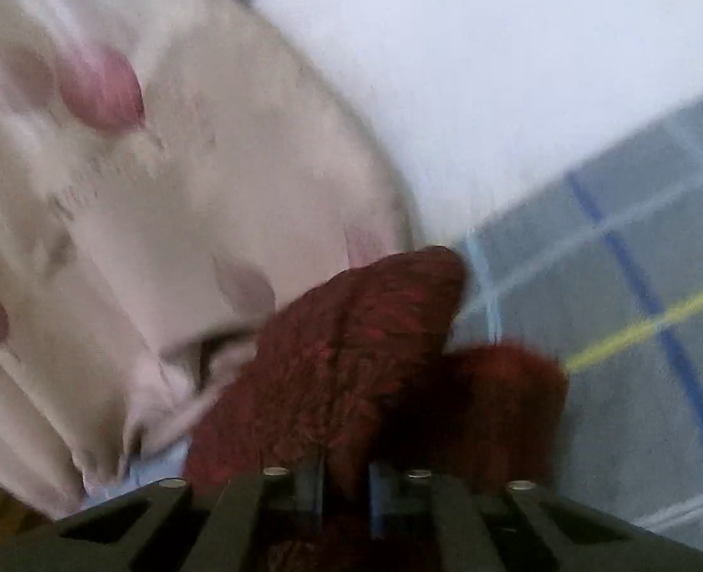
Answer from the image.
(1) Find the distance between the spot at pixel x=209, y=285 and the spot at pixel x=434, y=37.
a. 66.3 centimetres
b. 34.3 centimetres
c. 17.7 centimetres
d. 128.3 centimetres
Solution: b.
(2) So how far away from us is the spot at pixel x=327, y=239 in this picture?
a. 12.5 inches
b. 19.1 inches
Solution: b.
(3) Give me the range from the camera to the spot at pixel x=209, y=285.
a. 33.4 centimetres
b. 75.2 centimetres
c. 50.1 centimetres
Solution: c.
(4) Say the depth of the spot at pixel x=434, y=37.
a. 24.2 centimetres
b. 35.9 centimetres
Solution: b.
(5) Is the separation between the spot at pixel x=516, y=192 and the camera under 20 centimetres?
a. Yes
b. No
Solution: b.
